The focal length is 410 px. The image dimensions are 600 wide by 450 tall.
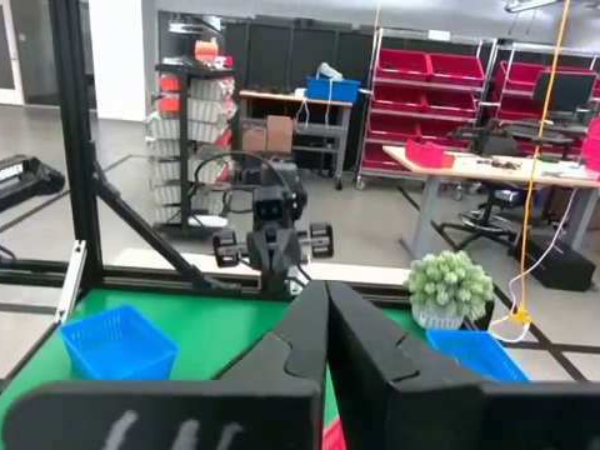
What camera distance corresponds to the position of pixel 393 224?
374.2 cm

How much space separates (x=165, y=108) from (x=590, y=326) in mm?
2960

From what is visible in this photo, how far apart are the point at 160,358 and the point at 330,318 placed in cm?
52.1

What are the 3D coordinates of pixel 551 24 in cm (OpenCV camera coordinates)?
(280.1, -223.5, 460.7)

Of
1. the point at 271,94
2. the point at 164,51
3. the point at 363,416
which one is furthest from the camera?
the point at 164,51

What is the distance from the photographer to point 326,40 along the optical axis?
449.3 cm

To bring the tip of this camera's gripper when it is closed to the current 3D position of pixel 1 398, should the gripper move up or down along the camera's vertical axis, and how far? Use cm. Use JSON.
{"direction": "down", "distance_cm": 20.8}

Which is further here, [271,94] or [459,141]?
[271,94]

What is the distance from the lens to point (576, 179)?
2554 mm

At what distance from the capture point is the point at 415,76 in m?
4.365

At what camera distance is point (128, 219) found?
28.83 inches

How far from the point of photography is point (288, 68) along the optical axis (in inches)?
178.31

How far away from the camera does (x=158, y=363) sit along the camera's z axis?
54.0 cm

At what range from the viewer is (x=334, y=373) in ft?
0.294

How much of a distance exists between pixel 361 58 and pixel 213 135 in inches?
98.29

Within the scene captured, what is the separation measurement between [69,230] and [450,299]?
3014 millimetres

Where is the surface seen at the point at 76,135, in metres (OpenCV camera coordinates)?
(-0.377, -0.151, 0.668)

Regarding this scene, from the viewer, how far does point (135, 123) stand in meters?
5.219

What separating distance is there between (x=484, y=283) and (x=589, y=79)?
13.680ft

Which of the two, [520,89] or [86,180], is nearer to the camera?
[86,180]

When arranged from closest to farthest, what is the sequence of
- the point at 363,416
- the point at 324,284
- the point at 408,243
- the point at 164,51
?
the point at 363,416
the point at 324,284
the point at 408,243
the point at 164,51

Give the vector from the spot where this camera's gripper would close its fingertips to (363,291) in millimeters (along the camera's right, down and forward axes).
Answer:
(124, 120, 741)

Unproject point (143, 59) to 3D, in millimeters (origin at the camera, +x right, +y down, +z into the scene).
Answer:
(-1886, -1987, 4794)

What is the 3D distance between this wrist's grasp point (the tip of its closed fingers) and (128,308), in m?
0.608

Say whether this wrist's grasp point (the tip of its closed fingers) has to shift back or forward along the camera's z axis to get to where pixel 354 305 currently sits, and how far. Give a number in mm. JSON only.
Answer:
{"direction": "back", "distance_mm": 21}

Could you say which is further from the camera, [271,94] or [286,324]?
[271,94]

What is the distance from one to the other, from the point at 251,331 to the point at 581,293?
2.971 m
